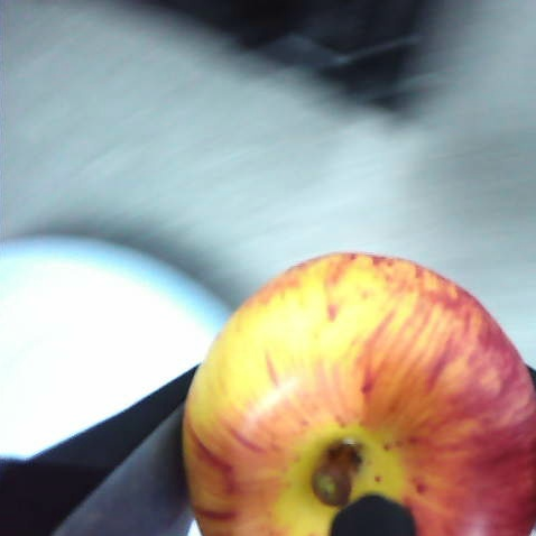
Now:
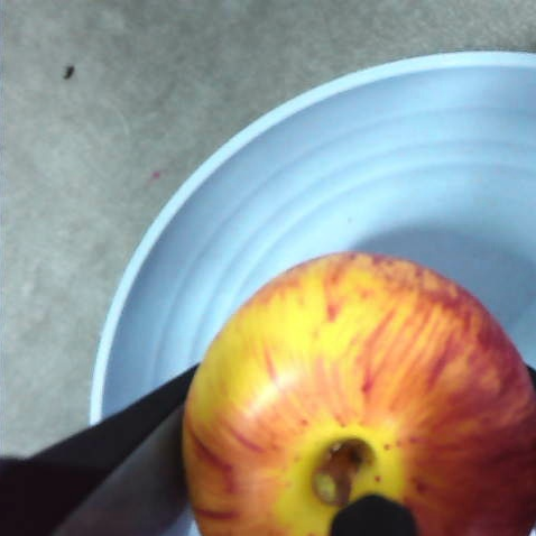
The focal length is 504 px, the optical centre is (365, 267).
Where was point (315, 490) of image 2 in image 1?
moved
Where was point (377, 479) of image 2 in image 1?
moved
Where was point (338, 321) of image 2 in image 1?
moved
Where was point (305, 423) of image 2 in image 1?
moved
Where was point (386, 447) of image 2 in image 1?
moved
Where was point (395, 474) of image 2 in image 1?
moved
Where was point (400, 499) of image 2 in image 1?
moved
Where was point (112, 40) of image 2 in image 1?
out of view
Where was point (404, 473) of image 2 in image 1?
moved
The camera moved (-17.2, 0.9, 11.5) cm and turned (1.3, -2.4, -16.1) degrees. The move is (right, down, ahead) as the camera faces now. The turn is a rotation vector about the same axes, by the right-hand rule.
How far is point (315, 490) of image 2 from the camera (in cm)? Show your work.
Same point in image 1: it moved, so can't triangulate
Depth by eye ≈ 7.9 cm
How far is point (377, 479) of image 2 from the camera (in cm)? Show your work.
Same point in image 1: it moved, so can't triangulate
Depth by eye ≈ 7.8 cm
